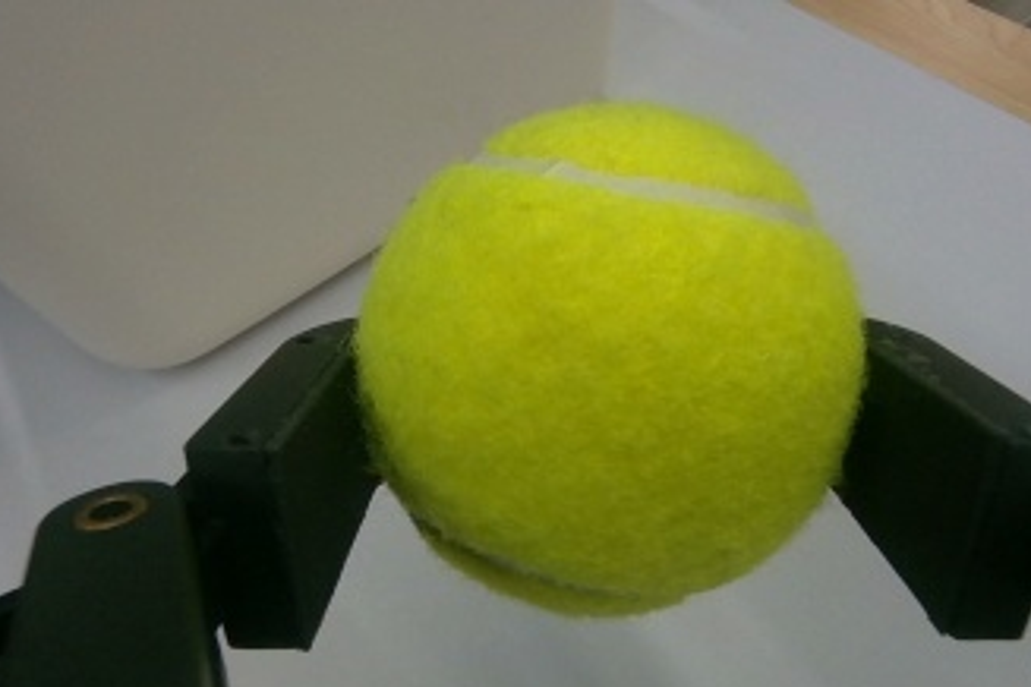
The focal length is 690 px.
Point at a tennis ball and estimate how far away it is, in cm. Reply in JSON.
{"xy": [610, 326], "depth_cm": 7.1}
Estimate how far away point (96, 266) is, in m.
0.199
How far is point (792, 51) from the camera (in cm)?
33.9
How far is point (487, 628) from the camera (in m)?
0.197
